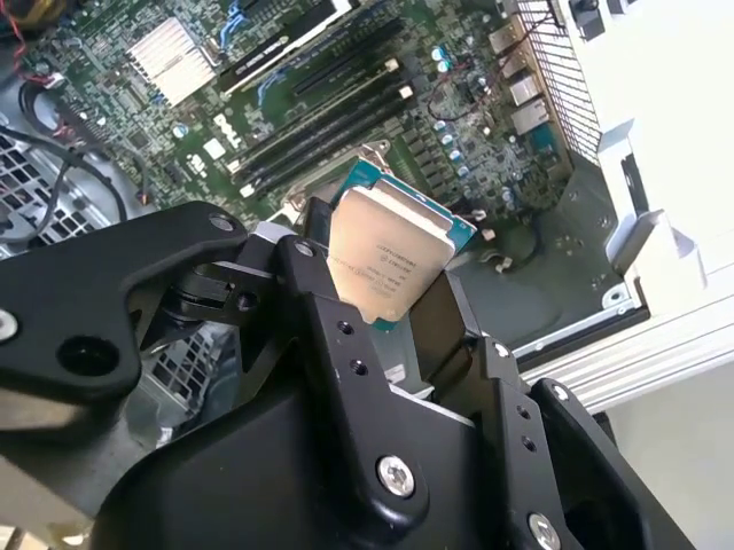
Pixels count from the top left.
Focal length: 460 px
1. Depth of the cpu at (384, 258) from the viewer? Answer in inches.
5.8 inches
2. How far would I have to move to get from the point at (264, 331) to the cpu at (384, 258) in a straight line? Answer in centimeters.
5.5 centimeters
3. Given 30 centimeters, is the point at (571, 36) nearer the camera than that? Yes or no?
yes
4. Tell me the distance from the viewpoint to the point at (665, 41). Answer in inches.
7.8 inches
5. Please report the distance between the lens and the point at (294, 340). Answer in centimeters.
9.0 centimeters
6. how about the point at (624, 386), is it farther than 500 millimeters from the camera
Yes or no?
no
